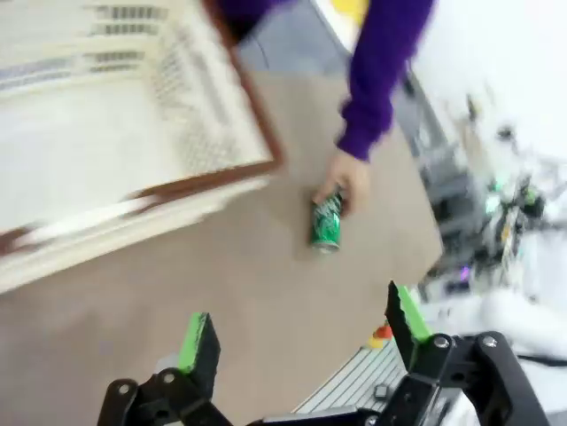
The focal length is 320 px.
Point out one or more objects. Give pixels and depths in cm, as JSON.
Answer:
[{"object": "basket", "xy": [134, 116], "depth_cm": 41.8}, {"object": "can", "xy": [327, 223], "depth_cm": 54.5}]

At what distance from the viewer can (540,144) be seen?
2.842 meters

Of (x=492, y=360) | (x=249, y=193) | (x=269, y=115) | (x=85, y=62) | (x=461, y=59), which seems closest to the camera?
(x=492, y=360)

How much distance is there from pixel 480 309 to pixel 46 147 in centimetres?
101.3

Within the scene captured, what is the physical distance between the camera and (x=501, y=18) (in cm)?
251.4

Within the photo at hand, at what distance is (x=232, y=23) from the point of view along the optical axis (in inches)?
22.56

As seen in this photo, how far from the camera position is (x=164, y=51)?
0.369 m

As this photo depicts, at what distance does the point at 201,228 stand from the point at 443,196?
97.00 inches

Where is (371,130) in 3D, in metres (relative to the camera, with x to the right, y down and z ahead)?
(0.146, -0.146, 0.514)

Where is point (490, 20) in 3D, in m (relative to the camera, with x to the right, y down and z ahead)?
(2.355, -2.255, 2.637)

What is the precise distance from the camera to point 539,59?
2.428m

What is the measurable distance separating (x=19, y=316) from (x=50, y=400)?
0.337ft

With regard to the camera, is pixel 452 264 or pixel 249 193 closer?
pixel 249 193

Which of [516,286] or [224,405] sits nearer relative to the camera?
[224,405]

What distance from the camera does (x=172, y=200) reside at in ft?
0.745

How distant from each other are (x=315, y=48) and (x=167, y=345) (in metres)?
2.530

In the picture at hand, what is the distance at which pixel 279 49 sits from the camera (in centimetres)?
201.0

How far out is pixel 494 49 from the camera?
109.43 inches
